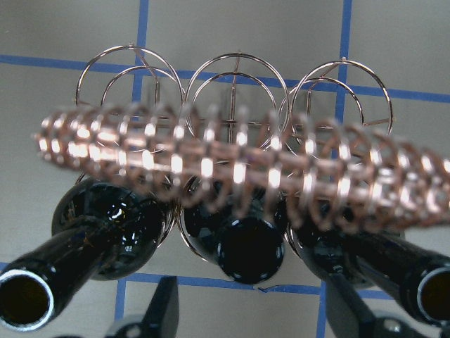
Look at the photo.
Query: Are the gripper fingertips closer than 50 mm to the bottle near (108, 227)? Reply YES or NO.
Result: NO
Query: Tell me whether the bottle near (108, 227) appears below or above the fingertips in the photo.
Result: above
